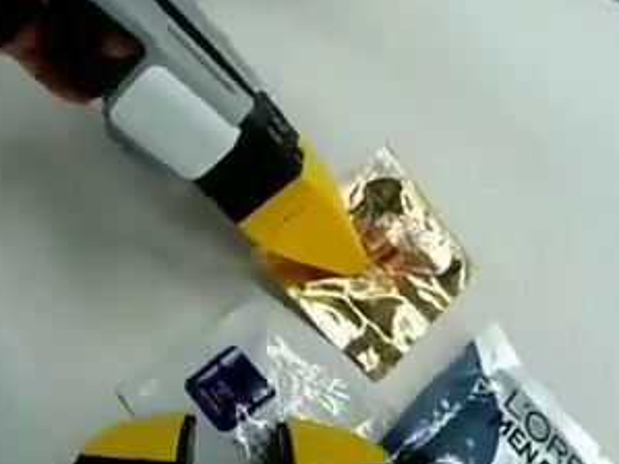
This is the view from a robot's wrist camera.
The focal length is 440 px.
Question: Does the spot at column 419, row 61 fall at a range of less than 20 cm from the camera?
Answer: no

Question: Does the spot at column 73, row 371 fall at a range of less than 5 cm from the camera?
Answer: no

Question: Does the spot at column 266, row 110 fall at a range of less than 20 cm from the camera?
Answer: yes

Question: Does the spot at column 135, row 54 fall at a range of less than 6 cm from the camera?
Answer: no

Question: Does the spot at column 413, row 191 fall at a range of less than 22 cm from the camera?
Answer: yes

